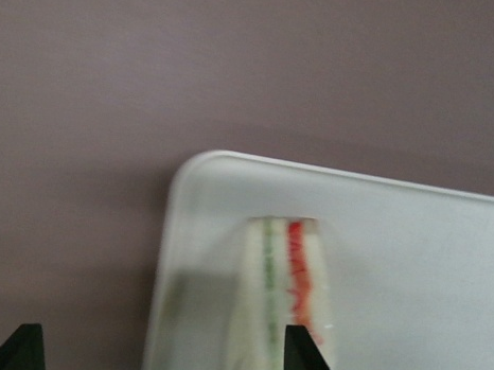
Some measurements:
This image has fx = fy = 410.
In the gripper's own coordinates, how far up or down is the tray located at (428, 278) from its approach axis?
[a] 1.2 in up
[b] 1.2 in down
b
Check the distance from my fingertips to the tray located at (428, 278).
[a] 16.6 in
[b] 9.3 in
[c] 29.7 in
b
